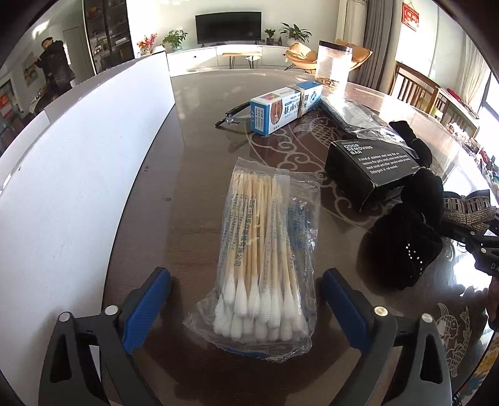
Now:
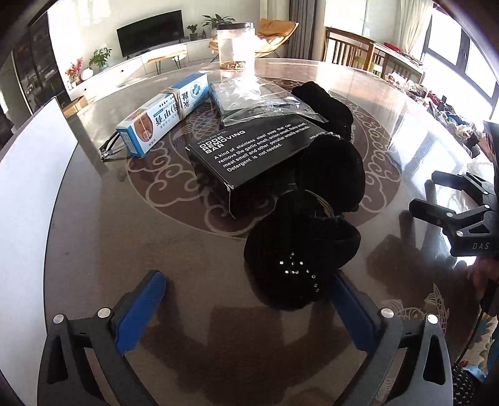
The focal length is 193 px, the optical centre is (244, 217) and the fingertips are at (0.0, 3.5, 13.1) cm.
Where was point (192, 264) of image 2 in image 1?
[328, 243]
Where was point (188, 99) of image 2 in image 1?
[307, 101]
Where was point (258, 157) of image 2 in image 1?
[386, 170]
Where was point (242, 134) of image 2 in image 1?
[371, 149]
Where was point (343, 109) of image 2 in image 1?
[427, 151]
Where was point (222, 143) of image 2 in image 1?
[359, 150]
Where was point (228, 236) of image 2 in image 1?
[354, 225]
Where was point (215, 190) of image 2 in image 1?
[345, 185]
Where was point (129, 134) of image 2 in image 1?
[264, 111]
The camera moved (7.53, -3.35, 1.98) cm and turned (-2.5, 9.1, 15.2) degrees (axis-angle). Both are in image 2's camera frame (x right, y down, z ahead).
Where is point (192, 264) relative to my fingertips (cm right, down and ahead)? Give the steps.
In image 1: (328, 243)
Lens distortion: too large to triangulate
Estimated depth ≈ 12.0 cm
Right of the camera ≈ -3.4 cm
Down from the camera ≈ 3.1 cm
Offset = (right, down, depth) - fingertips = (-3.4, 3.1, 12.0) - (0.0, 3.5, 13.1) = (-3.4, -0.4, -1.1) cm
Would closing now pinch that exact spot? maybe
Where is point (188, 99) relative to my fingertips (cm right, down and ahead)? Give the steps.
In image 1: (307, 101)
Lens distortion: too large to triangulate
Estimated depth ≈ 20.3 cm
Right of the camera ≈ -7.1 cm
Down from the camera ≈ -14.9 cm
Offset = (right, down, depth) - fingertips = (-7.1, -14.9, 20.3) - (0.0, 3.5, 13.1) = (-7.1, -18.4, 7.2) cm
Would closing now pinch that exact spot? no
